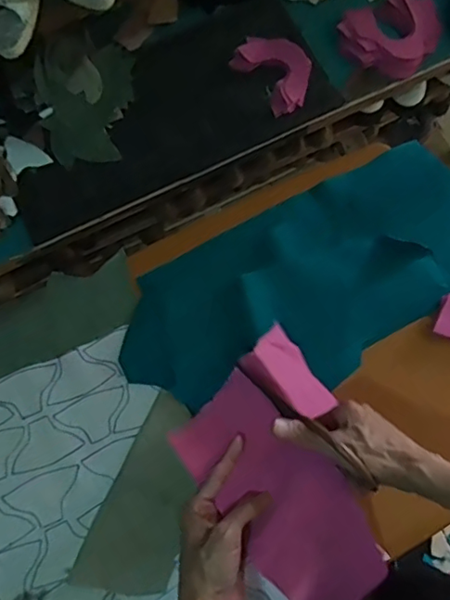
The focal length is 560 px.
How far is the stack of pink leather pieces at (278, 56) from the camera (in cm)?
89.5
